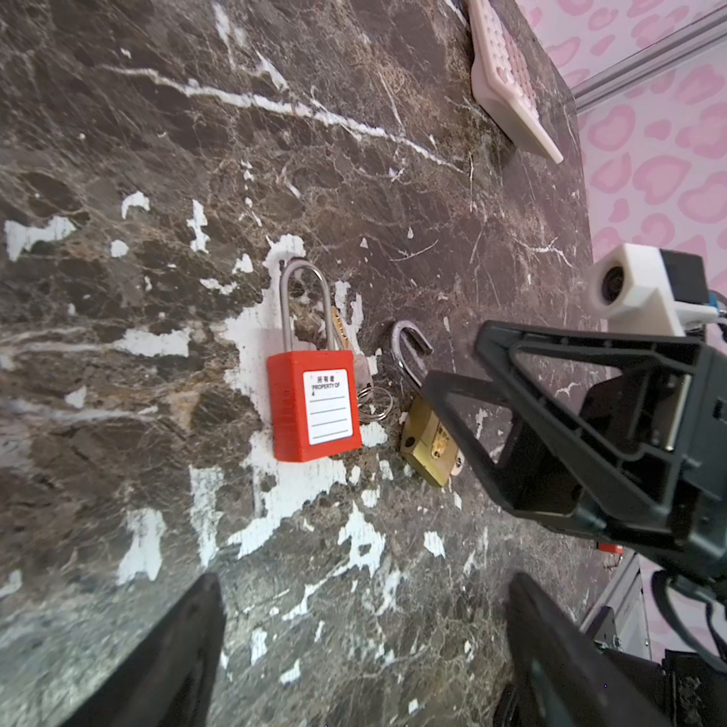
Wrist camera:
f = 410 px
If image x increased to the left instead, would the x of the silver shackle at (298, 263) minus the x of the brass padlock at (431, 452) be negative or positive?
positive

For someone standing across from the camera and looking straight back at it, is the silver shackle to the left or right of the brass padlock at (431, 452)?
right

